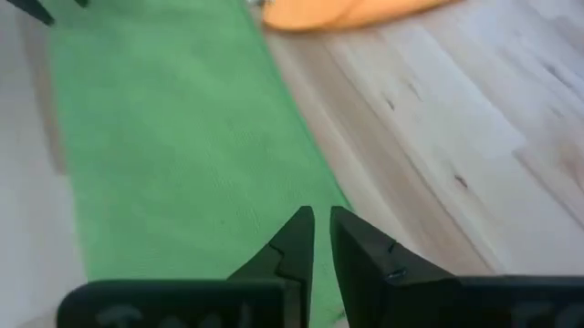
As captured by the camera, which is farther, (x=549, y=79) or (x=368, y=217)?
(x=549, y=79)

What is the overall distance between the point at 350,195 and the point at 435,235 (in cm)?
5.8

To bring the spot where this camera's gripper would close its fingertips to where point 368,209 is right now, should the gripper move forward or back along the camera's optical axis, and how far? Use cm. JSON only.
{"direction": "forward", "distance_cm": 7.9}

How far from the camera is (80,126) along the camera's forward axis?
0.19 metres

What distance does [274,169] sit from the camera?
0.632ft

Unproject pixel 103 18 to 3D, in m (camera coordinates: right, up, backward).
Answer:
(-0.149, 0.116, -0.231)

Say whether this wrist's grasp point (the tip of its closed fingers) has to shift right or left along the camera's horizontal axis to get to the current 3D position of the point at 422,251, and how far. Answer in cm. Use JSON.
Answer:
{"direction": "right", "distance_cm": 6.9}

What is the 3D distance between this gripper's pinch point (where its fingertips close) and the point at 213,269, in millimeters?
86

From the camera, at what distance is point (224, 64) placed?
0.735 ft

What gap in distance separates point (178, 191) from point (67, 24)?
6.64 inches

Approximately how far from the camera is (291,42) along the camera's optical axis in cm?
24.2

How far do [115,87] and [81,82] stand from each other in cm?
2.4

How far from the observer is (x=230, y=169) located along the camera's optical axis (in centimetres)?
19.0

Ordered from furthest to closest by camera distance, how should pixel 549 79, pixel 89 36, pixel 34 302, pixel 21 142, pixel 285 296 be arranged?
pixel 549 79 > pixel 89 36 > pixel 21 142 > pixel 34 302 > pixel 285 296

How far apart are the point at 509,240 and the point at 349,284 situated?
0.16 m

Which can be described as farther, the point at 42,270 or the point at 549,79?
the point at 549,79

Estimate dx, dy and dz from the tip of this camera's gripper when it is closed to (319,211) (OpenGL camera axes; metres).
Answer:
(0.006, -0.010, -0.075)

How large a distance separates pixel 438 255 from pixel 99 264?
0.20 meters

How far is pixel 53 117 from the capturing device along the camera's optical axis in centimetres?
19.3

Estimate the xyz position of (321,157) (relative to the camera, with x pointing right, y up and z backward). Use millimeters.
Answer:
(20, 6, -200)

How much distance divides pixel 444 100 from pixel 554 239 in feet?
0.39

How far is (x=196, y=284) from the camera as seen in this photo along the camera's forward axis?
35 millimetres

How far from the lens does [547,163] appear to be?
0.22m

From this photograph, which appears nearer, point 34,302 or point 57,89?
point 34,302

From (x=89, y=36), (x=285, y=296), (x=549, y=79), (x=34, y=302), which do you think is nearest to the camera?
(x=285, y=296)

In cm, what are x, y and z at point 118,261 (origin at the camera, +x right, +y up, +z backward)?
(-9.5, -5.3, -16.1)

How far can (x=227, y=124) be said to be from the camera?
0.20 m
